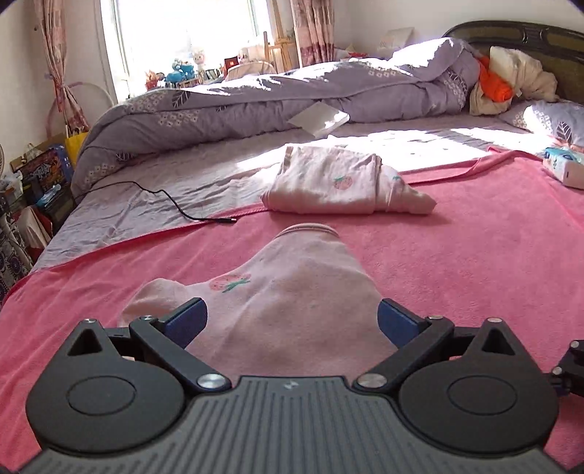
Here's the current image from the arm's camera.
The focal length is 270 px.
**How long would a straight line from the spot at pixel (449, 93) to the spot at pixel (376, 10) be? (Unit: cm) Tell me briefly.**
Around 147.9 cm.

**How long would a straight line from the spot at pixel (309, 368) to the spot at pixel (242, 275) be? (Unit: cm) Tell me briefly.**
Around 9.6 cm.

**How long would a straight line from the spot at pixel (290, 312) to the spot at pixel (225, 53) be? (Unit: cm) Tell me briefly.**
Around 307.3 cm.

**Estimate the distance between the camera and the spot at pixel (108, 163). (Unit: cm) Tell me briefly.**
Estimated at 74.2 cm.

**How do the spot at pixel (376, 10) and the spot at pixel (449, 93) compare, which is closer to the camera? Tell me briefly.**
Closer: the spot at pixel (449, 93)

